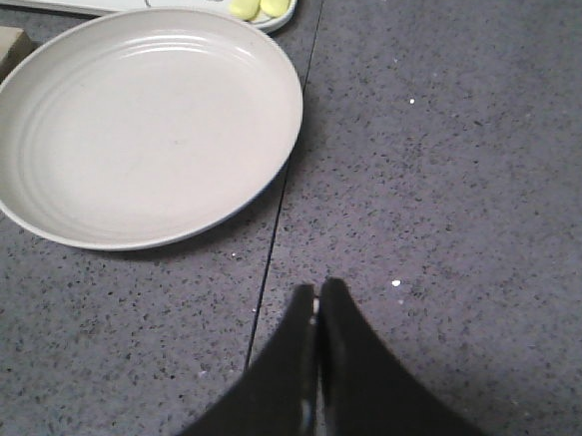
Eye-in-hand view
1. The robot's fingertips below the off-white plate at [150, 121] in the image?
yes
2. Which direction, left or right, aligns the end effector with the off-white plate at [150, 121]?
left
